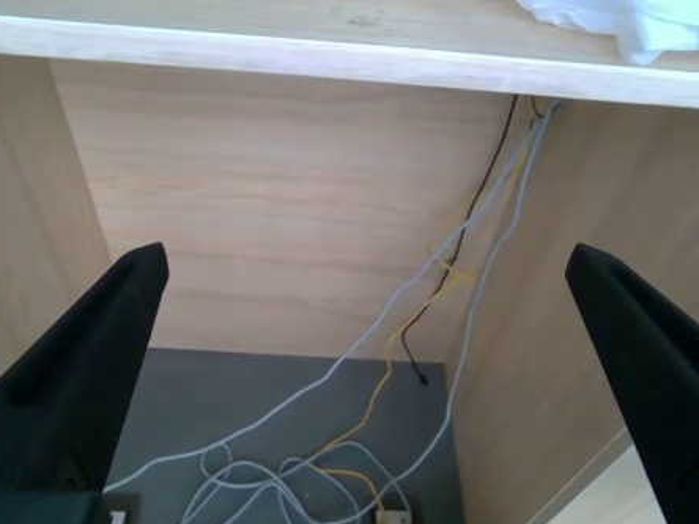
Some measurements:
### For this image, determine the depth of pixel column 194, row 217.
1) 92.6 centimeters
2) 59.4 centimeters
1)

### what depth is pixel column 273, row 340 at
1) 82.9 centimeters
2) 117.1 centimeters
2)

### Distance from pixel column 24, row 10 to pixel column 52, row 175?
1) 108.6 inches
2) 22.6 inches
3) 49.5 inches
2)

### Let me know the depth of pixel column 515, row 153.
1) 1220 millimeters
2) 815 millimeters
2)

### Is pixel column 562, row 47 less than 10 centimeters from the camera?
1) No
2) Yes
1)

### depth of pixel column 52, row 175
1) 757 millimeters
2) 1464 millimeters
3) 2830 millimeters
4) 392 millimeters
1)

